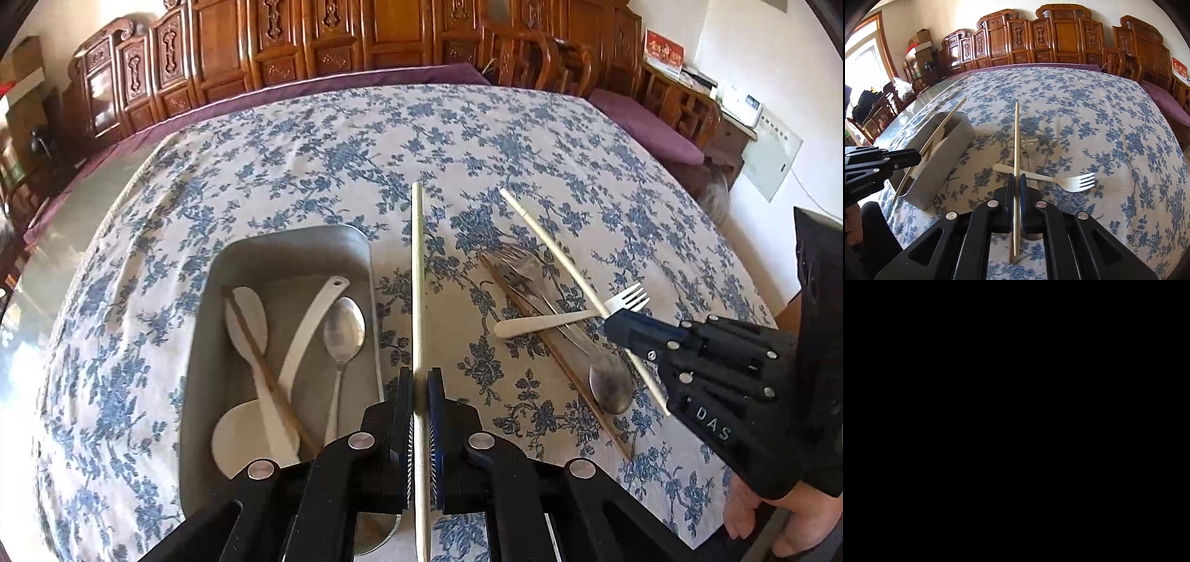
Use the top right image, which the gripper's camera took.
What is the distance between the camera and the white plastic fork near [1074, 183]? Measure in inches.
6.5 in
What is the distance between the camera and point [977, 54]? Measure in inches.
49.3 in
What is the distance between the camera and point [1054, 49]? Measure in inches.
37.3 in
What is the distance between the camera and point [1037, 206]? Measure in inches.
3.0 in
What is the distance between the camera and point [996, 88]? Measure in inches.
17.5 in
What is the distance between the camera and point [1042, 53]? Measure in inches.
39.8 in
